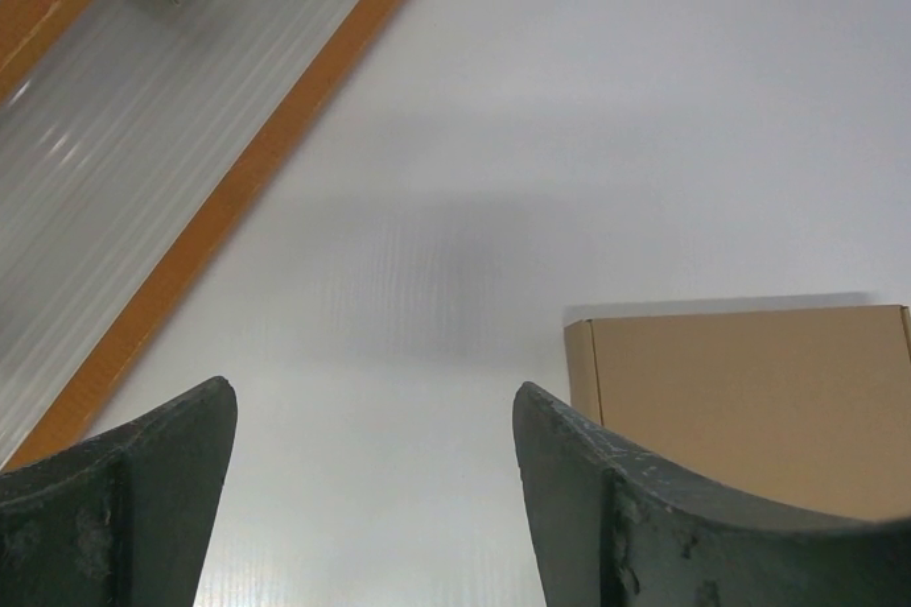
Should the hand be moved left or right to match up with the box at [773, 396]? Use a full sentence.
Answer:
From the hand's current position, the box at [773, 396] is to the right.
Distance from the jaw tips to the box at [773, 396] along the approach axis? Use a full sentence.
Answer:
Counting only the direction the gripper points, the box at [773, 396] is ahead of the jaw tips by 9.1 cm.
